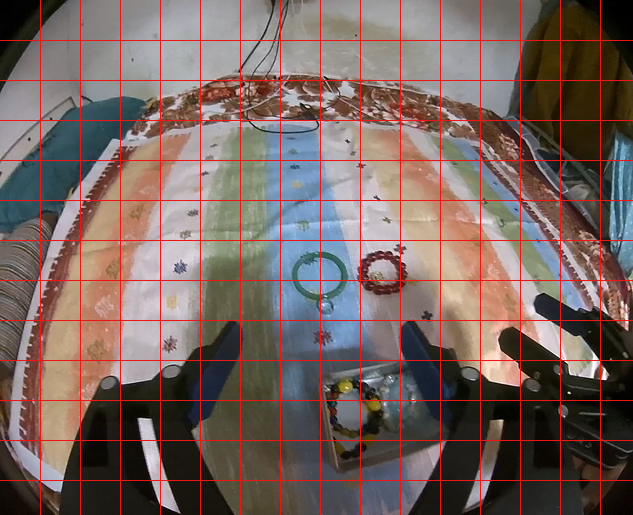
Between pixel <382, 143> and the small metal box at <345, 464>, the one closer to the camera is the small metal box at <345, 464>.
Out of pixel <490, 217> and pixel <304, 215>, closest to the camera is pixel <304, 215>.
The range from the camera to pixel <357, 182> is 45.4 cm.
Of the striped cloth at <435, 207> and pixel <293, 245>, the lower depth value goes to pixel <293, 245>.
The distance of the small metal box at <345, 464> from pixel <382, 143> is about 67.5 cm.
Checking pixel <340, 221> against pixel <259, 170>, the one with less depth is pixel <340, 221>.
